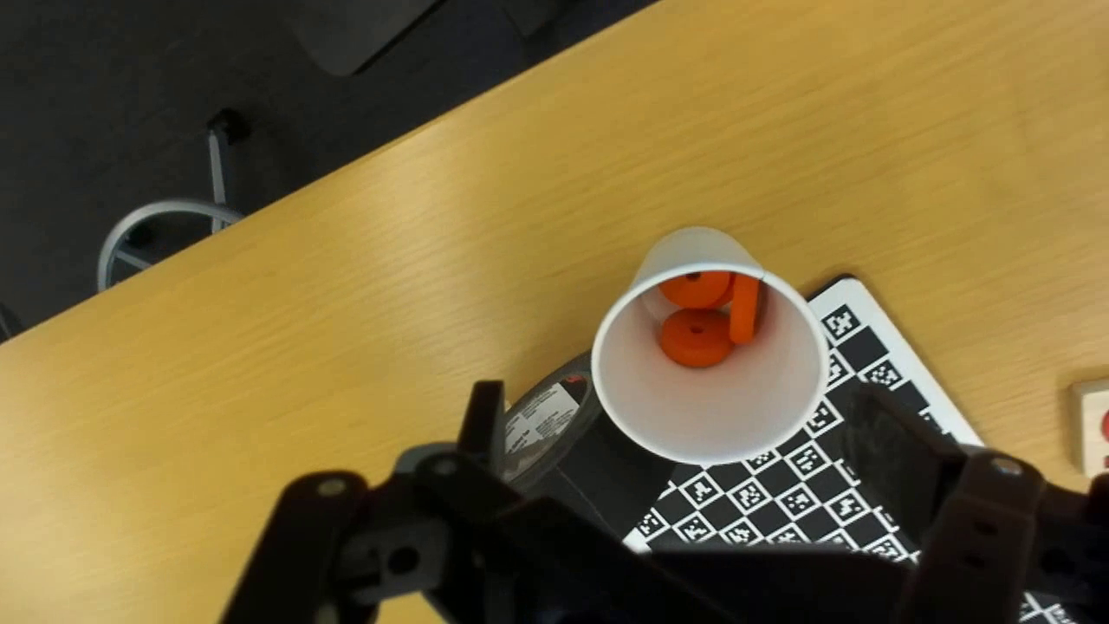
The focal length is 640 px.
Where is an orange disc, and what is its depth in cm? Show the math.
Position in the image: (695, 343)
Edges: (659, 338), (729, 338)
Size in pixels = 729 - 659 = 70 px
True size ≈ 3.5 cm
Distance = focal length × true size / size in pixels = 640 × 3.5 / 70 = 32.0 cm
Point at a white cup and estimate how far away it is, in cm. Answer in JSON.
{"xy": [714, 414], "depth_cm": 28.7}
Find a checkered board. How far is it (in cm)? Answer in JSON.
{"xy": [783, 497], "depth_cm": 37.6}
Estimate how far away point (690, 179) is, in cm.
32.4
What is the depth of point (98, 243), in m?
1.611
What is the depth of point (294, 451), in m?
0.437
